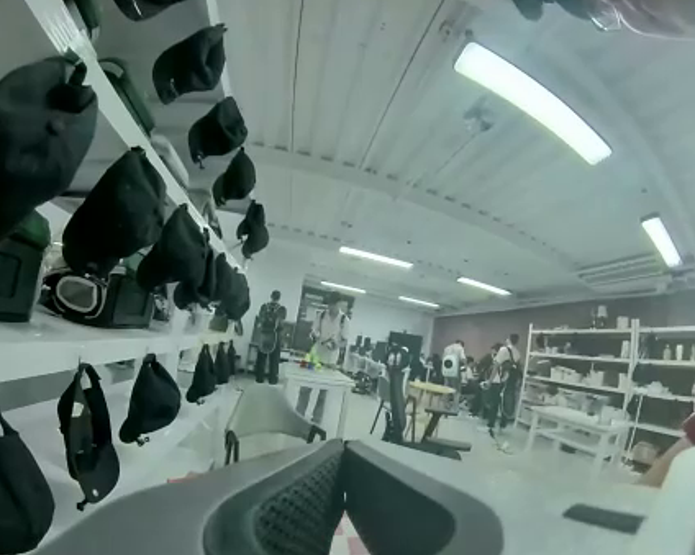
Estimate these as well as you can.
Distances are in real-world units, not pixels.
What's the distance between the spot at (386, 241) and the spot at (395, 277)?
Best guess: 2.4 ft.
What's the distance between the spot at (323, 410) and the spot at (530, 270)?
Best guess: 13.2 ft.
What's the distance between the spot at (399, 208) and the spot at (218, 197)?
Best guess: 8.4 ft.
The spot at (251, 130) is how far from the camera?
Estimated at 7.1 ft.
How far is the spot at (530, 270) from me, looking through this camera?
That's 12.4 ft.
What depth would a depth sensor at the camera report for the spot at (323, 410)?
Maybe 8.1 ft.
